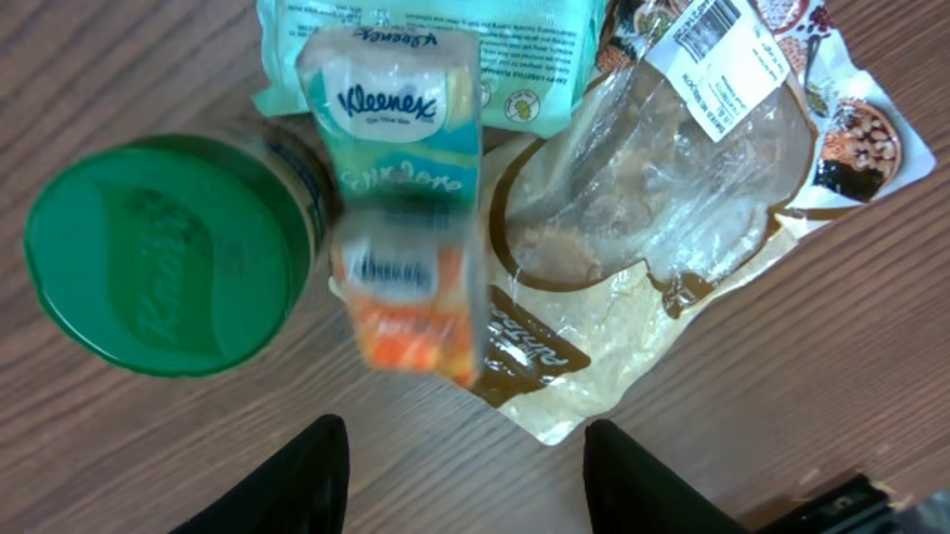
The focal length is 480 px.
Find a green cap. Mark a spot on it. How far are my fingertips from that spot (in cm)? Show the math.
Where the fingertips would meet: pixel (469, 441), depth ~ 9.5 cm
Green cap: pixel (169, 246), depth ~ 12.3 cm
Forward = object depth - fingertip depth = 12.3 - 9.5 = 2.8 cm
Right of the fingertips ~ -7.7 cm
Down from the fingertips ~ -3.9 cm
Distance = sqrt(forward**2 + right**2 + down**2) = sqrt(2.8**2 + (-7.7)**2 + (-3.9)**2) = 9.1 cm
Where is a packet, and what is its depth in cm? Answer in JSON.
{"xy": [539, 36], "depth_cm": 16.2}
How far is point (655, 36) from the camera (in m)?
0.173
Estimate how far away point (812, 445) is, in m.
0.300
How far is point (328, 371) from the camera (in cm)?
23.4
